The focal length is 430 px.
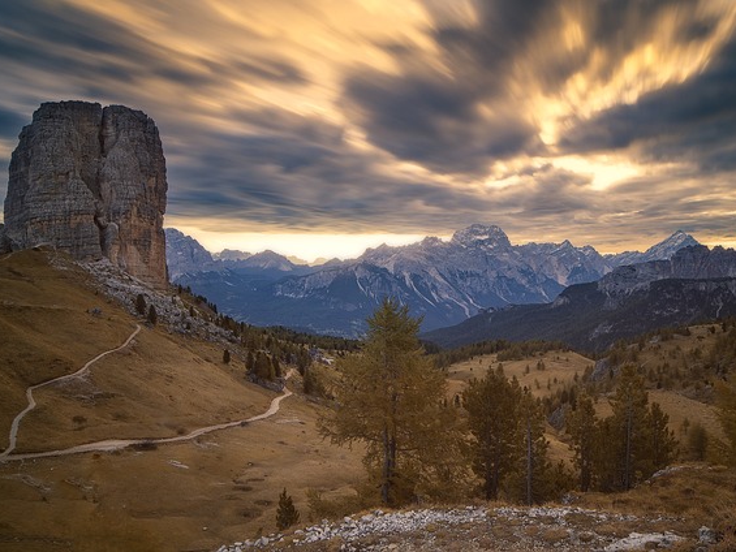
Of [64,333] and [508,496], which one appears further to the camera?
[64,333]

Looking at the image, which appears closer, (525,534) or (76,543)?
(525,534)

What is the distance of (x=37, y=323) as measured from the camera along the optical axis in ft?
252

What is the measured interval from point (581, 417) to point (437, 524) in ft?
119

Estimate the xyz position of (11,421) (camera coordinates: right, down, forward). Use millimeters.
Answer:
(-37871, 15529, 47880)

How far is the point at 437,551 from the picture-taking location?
16940mm

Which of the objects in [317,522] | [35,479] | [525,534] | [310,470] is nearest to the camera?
[525,534]

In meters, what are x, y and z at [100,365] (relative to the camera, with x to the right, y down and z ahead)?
(-42.96, 14.52, 72.01)

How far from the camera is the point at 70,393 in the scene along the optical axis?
198 ft

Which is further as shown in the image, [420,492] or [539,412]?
[539,412]

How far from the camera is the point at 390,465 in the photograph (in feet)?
91.6

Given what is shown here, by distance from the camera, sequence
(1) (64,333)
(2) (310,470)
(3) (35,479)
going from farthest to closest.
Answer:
1. (1) (64,333)
2. (2) (310,470)
3. (3) (35,479)

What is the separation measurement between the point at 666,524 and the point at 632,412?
33064mm

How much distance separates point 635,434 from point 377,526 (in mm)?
38936

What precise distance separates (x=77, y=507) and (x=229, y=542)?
12.3m

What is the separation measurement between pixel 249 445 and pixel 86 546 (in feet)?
119

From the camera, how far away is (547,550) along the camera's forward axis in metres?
16.1

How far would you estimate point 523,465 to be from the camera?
4081cm

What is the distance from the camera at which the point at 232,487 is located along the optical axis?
4711 centimetres

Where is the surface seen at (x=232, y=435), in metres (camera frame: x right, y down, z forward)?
(-20.83, 24.82, 68.11)

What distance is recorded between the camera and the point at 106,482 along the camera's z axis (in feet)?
135

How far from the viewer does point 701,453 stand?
61085mm

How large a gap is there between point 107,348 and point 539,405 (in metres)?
74.6
